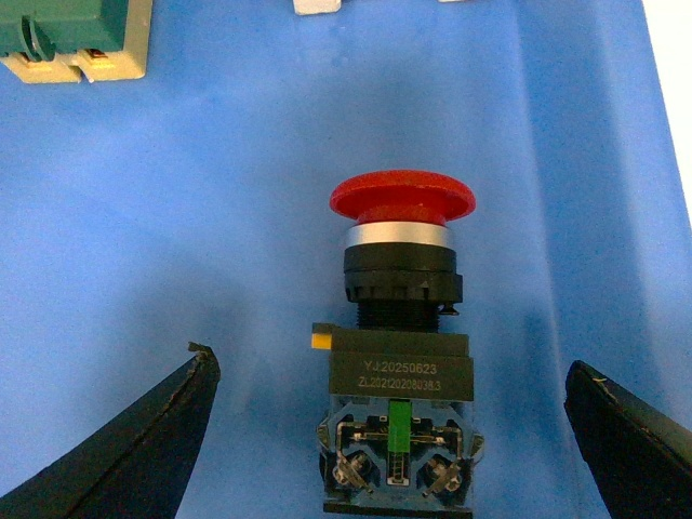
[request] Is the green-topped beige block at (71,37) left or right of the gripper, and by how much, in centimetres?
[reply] left by 9.2
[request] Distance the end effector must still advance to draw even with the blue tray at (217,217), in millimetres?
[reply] 52
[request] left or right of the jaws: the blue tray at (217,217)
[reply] left
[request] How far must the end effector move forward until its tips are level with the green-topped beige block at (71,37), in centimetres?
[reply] 7.1
